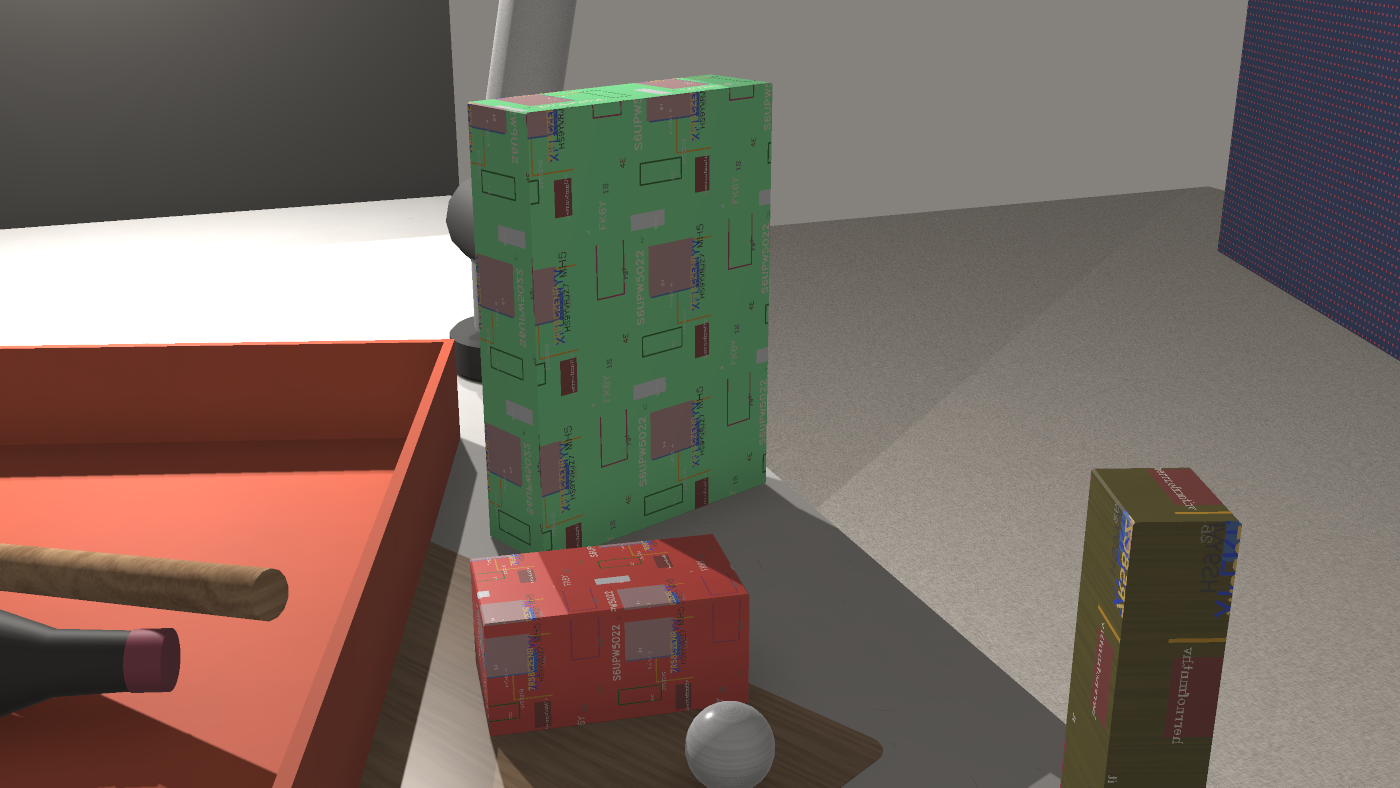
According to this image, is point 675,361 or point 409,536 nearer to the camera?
point 409,536

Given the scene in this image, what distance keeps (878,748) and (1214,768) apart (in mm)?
1759

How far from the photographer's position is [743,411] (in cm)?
93.5

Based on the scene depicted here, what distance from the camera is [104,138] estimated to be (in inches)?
66.65

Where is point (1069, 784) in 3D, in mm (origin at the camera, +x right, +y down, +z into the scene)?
(130, 137, 505)

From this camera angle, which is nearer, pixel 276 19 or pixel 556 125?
pixel 556 125

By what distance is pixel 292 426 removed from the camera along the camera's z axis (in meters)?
1.033

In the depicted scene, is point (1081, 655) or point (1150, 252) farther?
point (1150, 252)

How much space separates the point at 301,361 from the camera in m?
1.017

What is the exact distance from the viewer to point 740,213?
0.888 meters

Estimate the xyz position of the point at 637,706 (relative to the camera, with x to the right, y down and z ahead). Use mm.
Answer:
(-30, 150, 692)

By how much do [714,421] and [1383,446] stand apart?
3.070m

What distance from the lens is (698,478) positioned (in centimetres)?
92.2

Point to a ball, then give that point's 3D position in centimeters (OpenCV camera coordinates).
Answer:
(729, 746), at (1.3, 15.1, 61.7)

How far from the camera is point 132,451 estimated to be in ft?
3.330

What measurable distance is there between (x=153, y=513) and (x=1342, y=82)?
14.236 feet

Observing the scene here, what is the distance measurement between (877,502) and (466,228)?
7.087 ft

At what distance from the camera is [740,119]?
0.869 metres
